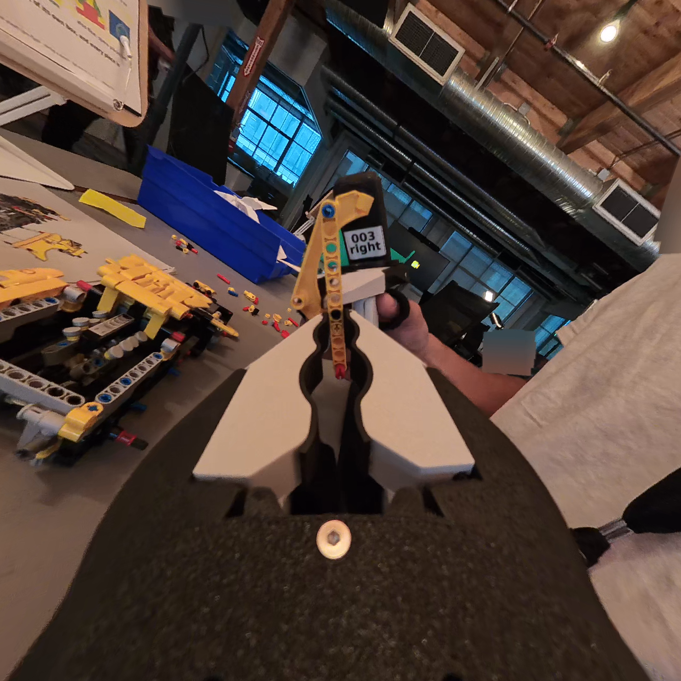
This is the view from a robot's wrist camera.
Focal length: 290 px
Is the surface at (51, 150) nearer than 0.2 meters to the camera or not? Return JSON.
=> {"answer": false}
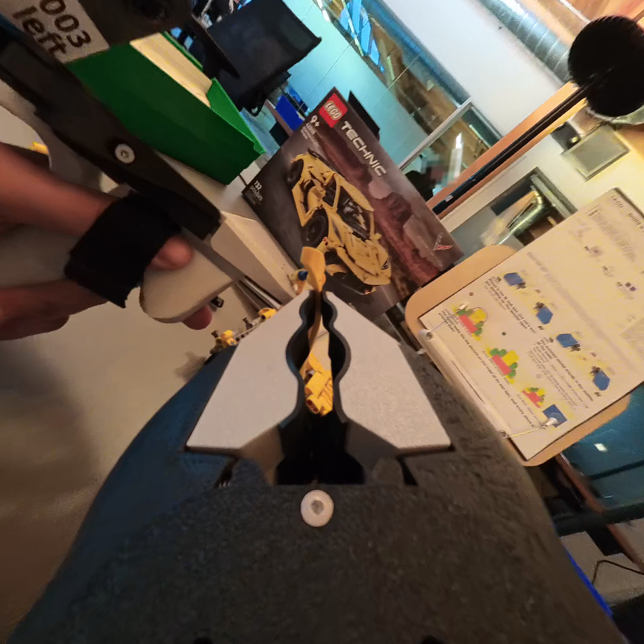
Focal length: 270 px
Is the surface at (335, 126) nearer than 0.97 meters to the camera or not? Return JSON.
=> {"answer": true}
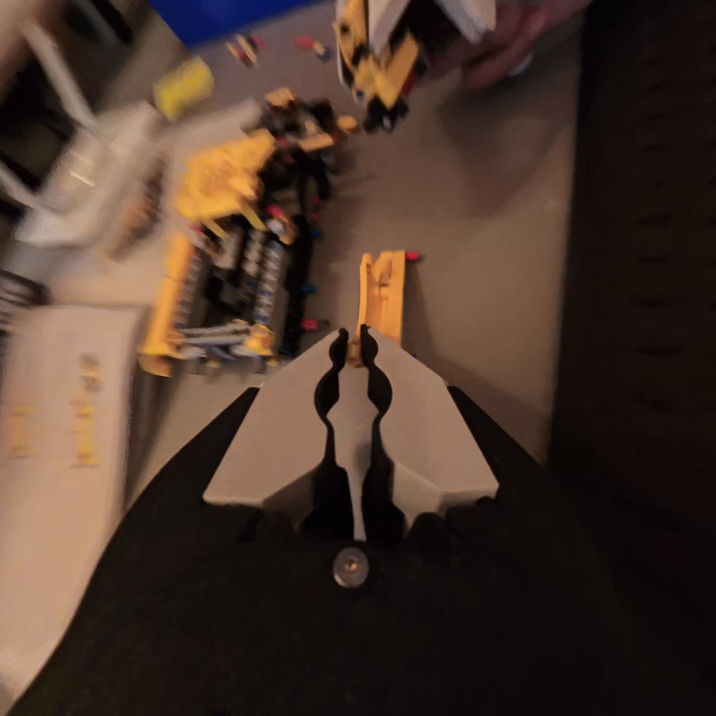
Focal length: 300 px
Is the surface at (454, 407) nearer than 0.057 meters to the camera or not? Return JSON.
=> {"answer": false}
